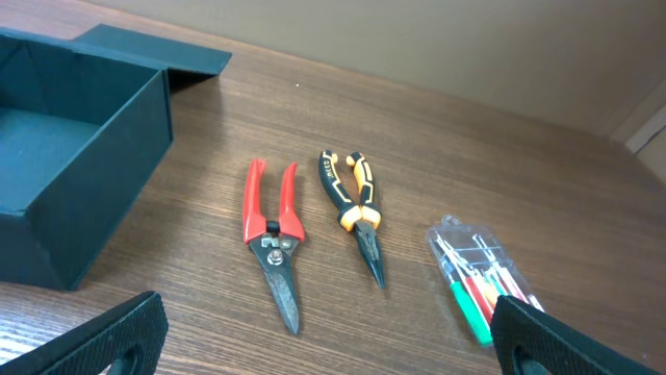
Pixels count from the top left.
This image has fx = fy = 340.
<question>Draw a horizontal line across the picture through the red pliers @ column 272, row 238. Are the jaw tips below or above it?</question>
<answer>below</answer>
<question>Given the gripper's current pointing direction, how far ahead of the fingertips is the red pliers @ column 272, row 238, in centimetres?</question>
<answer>~16.2 cm</answer>
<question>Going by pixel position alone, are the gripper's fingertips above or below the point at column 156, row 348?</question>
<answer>above</answer>
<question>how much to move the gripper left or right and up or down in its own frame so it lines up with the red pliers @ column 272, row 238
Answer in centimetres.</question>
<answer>left by 4.8 cm, down by 8.2 cm</answer>
